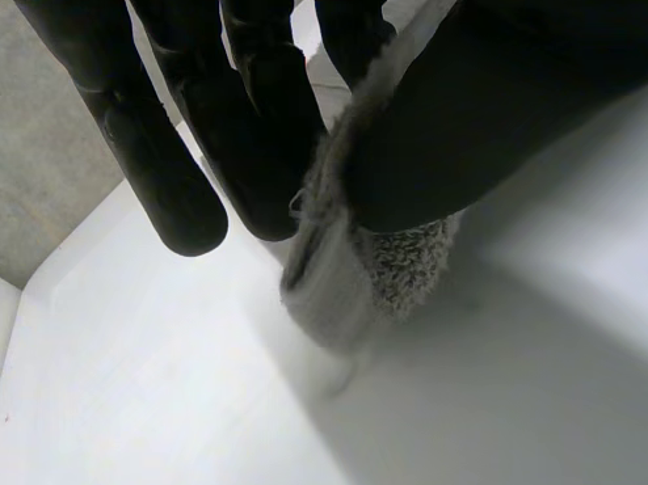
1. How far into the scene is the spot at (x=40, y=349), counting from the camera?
45.2 cm.
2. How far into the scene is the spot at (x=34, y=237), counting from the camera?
66.0 cm.
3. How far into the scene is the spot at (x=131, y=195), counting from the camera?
59.6 cm.
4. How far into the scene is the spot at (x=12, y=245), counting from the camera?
65.3 cm.
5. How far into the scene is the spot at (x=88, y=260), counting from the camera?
54.2 cm.
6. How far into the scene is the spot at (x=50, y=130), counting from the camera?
62.6 cm.
